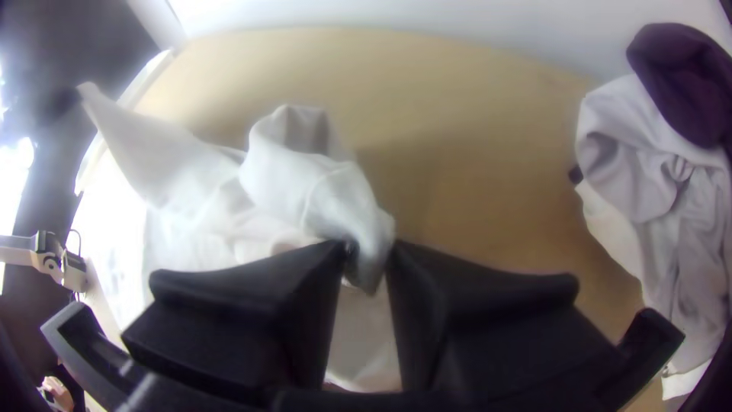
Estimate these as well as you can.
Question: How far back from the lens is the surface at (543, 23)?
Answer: Depth: 30.5 centimeters.

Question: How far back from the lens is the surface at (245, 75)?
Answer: Depth: 37.8 centimeters.

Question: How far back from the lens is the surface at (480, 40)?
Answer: Depth: 40.2 centimeters.

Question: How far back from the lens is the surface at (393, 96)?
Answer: Depth: 28.4 centimeters.

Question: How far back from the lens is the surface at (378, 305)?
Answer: Depth: 18.3 centimeters.

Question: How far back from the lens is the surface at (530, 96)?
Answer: Depth: 24.9 centimeters.

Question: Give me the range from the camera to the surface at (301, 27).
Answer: 42.2 centimeters, roughly.

